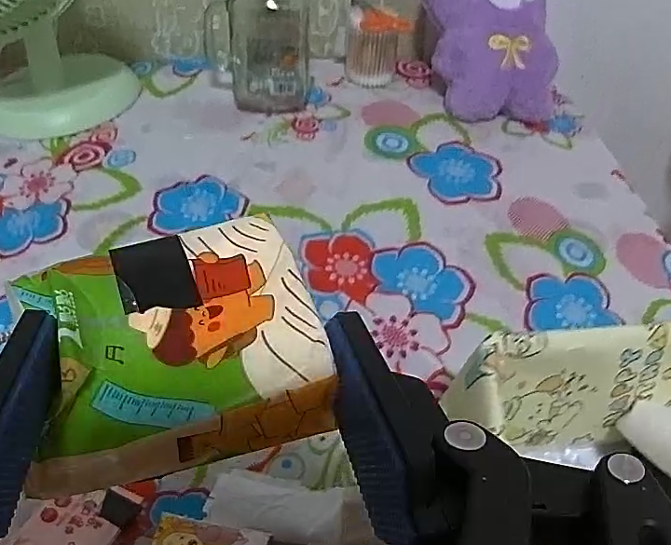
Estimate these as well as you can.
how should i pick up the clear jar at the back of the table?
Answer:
gently, by its handle or sides
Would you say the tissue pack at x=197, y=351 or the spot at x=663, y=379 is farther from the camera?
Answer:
The spot at x=663, y=379.
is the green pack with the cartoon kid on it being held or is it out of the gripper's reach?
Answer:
it's between the gripper's two jaws.
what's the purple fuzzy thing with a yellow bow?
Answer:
a plush toy
